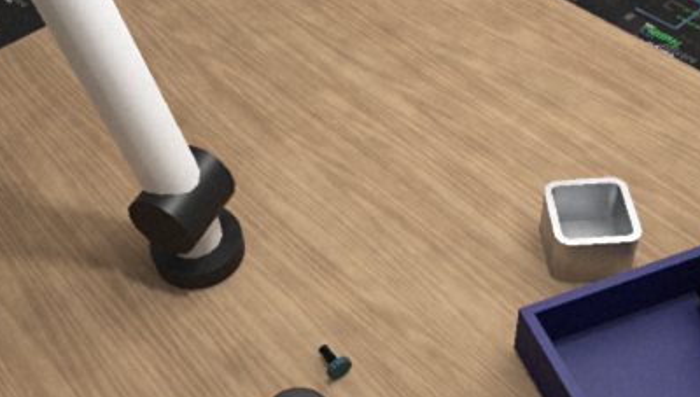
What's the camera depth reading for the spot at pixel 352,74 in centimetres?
126 centimetres or so.
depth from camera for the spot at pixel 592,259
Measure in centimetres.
Close to 97 centimetres.
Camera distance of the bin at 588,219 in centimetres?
105 centimetres, roughly.
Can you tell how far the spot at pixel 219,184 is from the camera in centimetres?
I'd say 97 centimetres.
